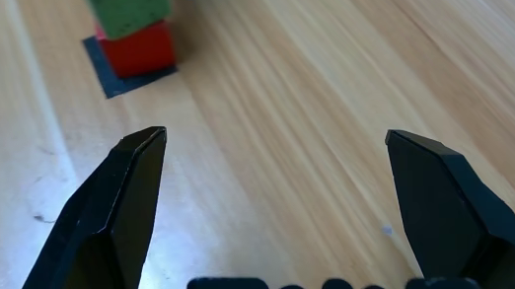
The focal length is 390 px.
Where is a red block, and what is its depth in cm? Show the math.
Location: (145, 51)
Opposite edges: (103, 52), (170, 40)
Span in pixels = √((170 - 103)² + (52 - 40)²) = 68 px
True span ≈ 3.9 cm
Depth = focal length × true span / span in pixels = 390 × 3.9 / 68 = 22.4 cm
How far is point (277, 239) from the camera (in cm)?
20.0
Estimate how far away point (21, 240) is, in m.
0.200
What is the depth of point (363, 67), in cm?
25.1
